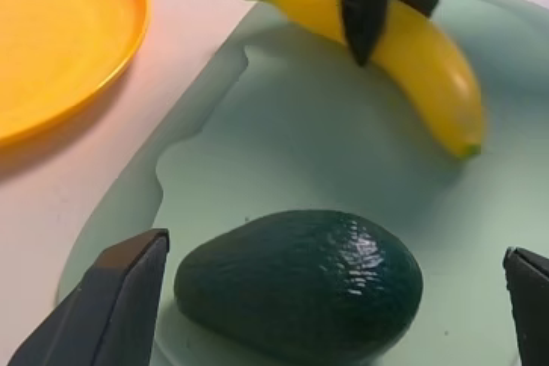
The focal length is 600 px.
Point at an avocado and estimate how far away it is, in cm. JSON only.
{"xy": [315, 288], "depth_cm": 18.8}
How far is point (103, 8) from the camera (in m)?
0.355
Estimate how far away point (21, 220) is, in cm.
27.8
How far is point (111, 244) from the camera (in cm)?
26.8
